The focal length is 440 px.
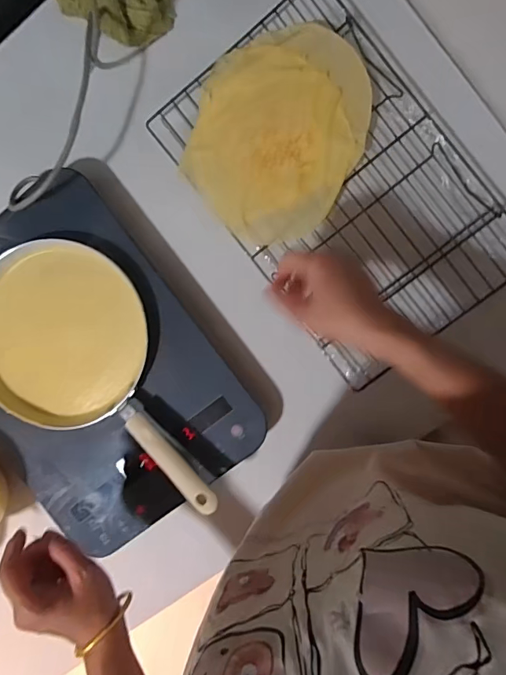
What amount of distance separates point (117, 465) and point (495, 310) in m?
0.717

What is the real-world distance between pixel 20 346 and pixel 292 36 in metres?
0.477

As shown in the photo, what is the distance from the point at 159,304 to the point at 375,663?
0.394 metres

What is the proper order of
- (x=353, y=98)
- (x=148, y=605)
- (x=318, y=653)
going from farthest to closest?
(x=148, y=605)
(x=353, y=98)
(x=318, y=653)

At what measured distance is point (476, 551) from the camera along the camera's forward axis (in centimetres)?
22.4

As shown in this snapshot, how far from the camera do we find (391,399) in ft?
2.194

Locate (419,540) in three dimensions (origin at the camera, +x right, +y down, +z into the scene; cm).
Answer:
(9.0, 10.9, 23.7)

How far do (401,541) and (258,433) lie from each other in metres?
0.281

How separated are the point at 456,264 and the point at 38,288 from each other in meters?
0.489

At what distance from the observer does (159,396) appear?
0.524 meters

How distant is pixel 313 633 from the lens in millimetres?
229

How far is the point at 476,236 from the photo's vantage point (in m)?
0.487

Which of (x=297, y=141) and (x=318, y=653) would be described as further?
(x=297, y=141)

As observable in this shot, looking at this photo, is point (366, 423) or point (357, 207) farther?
point (366, 423)

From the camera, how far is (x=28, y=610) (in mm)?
377

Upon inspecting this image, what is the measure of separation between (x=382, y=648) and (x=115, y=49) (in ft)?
2.020

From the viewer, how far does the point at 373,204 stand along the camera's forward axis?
492 millimetres

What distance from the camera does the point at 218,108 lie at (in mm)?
487

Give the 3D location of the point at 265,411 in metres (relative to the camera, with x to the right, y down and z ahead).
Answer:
(0.014, 0.088, 0.521)

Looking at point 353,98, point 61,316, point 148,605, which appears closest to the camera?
point 353,98

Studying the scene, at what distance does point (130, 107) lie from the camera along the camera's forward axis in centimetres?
53.7

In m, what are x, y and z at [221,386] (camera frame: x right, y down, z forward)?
(-0.036, 0.057, 0.513)
